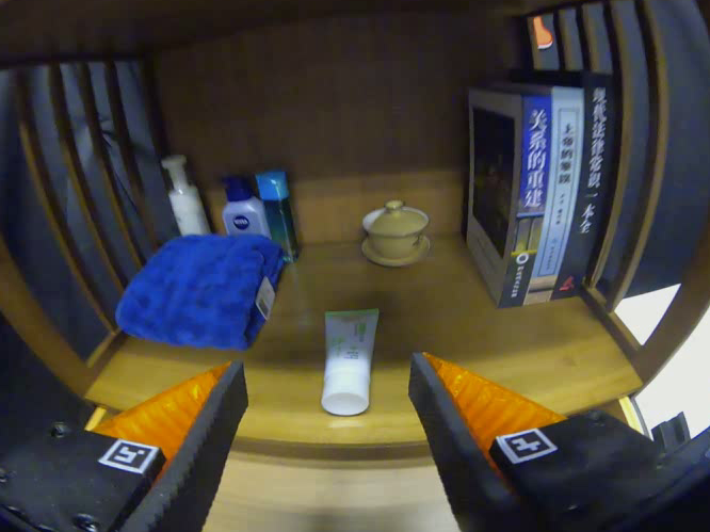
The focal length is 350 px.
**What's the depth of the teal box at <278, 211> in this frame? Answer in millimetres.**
471 mm

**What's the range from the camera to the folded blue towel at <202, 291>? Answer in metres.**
0.353 m

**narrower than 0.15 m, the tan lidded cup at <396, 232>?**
Yes

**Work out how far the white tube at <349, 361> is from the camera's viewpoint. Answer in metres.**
0.276 m

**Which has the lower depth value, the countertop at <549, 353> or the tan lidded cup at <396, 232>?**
The countertop

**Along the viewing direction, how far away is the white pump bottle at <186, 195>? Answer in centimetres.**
48.4 cm

